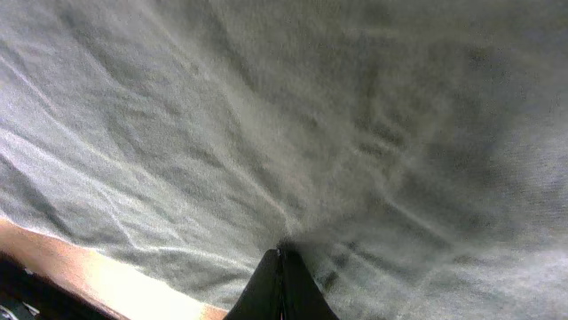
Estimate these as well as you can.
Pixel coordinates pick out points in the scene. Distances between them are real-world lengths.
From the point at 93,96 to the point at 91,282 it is 161 millimetres.
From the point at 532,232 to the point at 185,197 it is 96 millimetres.
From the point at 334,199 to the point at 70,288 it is 249 millimetres.
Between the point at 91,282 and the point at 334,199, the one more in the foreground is the point at 334,199.
